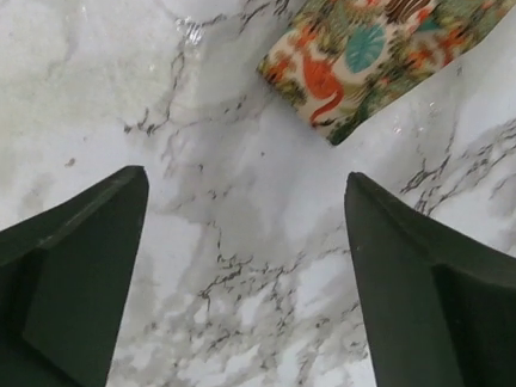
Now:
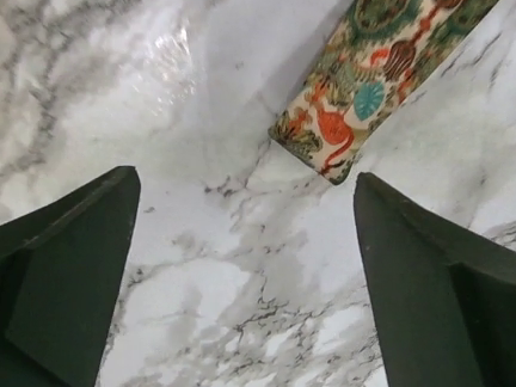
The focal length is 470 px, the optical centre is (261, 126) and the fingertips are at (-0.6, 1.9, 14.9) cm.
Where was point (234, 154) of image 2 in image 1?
[147, 79]
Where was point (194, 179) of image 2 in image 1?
[109, 118]
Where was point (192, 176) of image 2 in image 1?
[107, 114]
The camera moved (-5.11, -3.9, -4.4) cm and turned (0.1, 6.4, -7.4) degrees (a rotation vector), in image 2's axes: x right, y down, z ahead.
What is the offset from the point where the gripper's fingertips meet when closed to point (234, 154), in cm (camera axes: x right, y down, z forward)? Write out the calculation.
Match in image 1: (147, 79)
Lens distortion: small
Without the rotation = (147, 79) rotated by (-0.1, -6.4, 7.4) degrees = (97, 60)
Parallax in x = 97 - 234 = -137 px
Pixels from centre = 97 - 261 = -164 px
Depth = (focal length * move right - pixels from centre * move ahead) / parallax = (470 * (-5.11) - (-164) * (-4.4)) / (-137) = (-2401.7 - 721.6) / (-137) = -3123.3 / (-137) = 22.8 cm
Right of the camera = (x - centre x) * depth / focal length = (234 - 261) * 22.8 / 470 = -1.3 cm
Down from the camera = (y - centre y) * depth / focal length = (154 - 126) * 22.8 / 470 = 1.4 cm
Offset = (right, down, depth) - fingertips = (-1.3, 1.4, 22.8) - (-0.6, 1.9, 14.9) = (-0.7, -0.5, 7.9) cm
Would closing now pinch that exact spot? no
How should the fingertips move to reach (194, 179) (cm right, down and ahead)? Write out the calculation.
Match in image 1: (109, 118)
Lens distortion: small
Without the rotation = (109, 118) rotated by (-0.1, -6.4, 7.4) degrees = (51, 95)
Parallax in x = 51 - 194 = -143 px
Pixels from centre = 51 - 261 = -210 px
Depth = (focal length * move right - pixels from centre * move ahead) / parallax = (470 * (-5.11) - (-210) * (-4.4)) / (-143) = (-2401.7 - 924) / (-143) = -3325.7 / (-143) = 23.3 cm
Right of the camera = (x - centre x) * depth / focal length = (194 - 261) * 23.3 / 470 = -3.3 cm
Down from the camera = (y - centre y) * depth / focal length = (179 - 126) * 23.3 / 470 = 2.6 cm
Offset = (right, down, depth) - fingertips = (-3.3, 2.6, 23.3) - (-0.6, 1.9, 14.9) = (-2.7, 0.7, 8.4) cm
Would closing now pinch that exact spot? no
